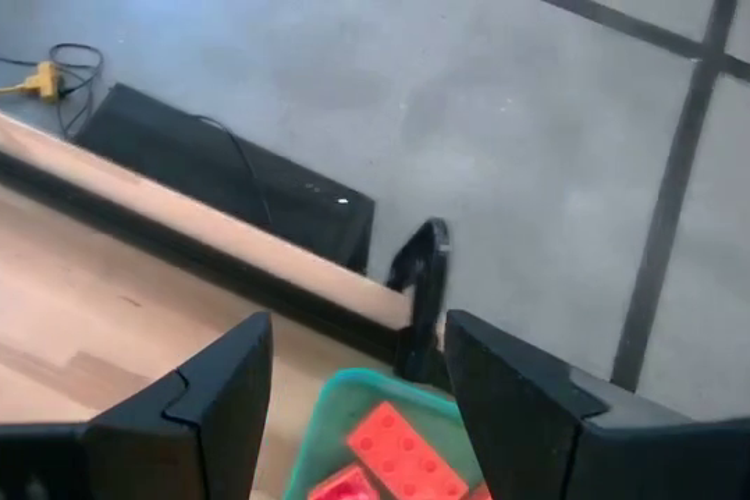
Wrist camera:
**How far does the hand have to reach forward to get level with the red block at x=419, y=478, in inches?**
3.5 inches

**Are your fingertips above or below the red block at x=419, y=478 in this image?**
above

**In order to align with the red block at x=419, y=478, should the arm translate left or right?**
right

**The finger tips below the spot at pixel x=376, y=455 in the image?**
no

